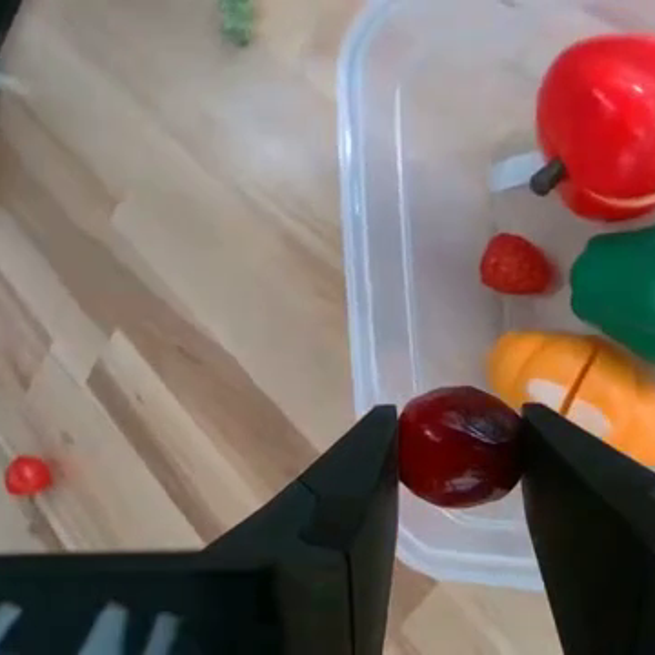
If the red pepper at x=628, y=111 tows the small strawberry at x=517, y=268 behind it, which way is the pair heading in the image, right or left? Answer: right
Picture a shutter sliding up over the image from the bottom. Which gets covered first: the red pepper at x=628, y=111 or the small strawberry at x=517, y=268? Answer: the small strawberry
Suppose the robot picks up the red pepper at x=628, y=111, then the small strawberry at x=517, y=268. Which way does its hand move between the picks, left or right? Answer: left
